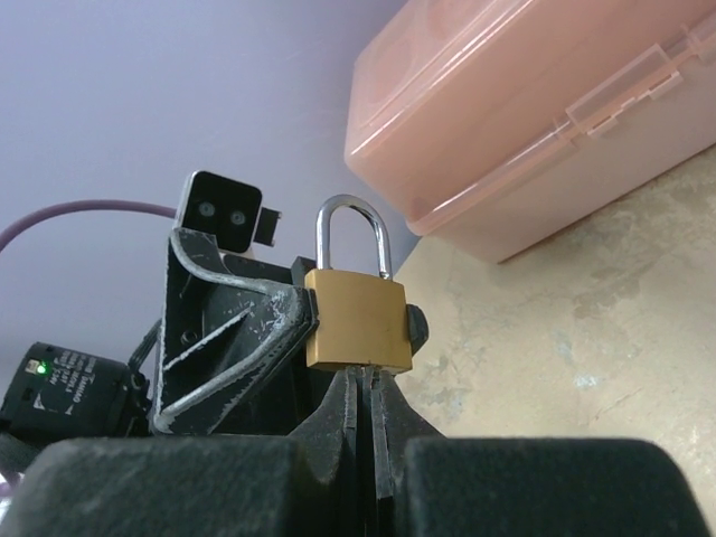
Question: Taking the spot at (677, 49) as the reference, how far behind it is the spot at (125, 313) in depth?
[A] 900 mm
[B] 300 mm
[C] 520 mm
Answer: [B]

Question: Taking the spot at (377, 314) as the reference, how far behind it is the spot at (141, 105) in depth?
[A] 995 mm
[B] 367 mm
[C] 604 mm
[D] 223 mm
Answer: [B]

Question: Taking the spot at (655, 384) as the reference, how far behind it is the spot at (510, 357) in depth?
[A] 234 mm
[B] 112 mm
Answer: [B]

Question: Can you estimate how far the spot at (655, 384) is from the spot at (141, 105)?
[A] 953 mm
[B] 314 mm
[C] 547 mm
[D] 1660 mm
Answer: [C]

